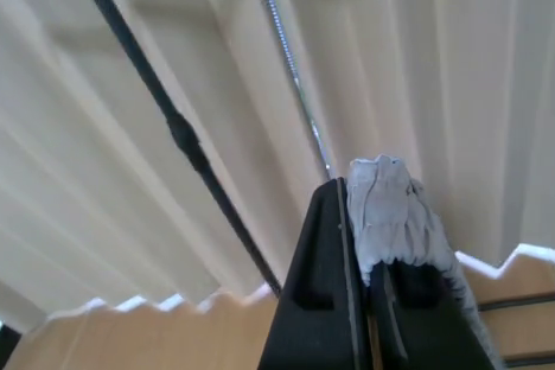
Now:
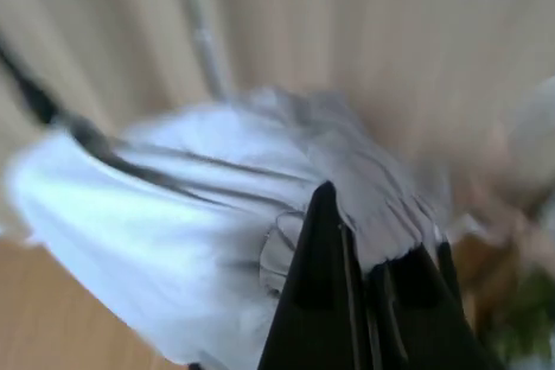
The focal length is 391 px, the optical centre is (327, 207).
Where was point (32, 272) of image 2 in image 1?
[169, 329]
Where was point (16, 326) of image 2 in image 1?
out of view
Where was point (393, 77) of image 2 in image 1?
[478, 85]
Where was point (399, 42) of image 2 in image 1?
[477, 48]
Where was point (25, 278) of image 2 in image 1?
[164, 335]
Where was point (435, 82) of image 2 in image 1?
[523, 81]
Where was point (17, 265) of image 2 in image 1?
[157, 324]
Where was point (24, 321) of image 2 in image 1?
out of view
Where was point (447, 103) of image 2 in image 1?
[541, 104]
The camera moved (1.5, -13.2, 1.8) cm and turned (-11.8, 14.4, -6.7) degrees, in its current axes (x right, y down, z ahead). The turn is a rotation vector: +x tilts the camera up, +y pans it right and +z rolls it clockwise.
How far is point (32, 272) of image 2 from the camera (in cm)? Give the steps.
Match in image 1: (169, 329)
Lens distortion: small
With the camera's turn undone = (169, 329) rotated by (11.8, -14.4, 6.7) degrees = (38, 229)
Parallax in y = 229 - 272 = -43 px
Pixels from centre = 229 - 207 = 22 px
Depth = (focal length · move down - pixels from centre · move ahead) / parallax = (391 · (-13.2) - 22 · 1.8) / (-43) = (-5161.2 - 39.6) / (-43) = -5200.8 / (-43) = 120.9 cm
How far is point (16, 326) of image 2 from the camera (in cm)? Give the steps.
Match in image 1: out of view, so can't triangulate
Estimated depth ≈ 114.3 cm
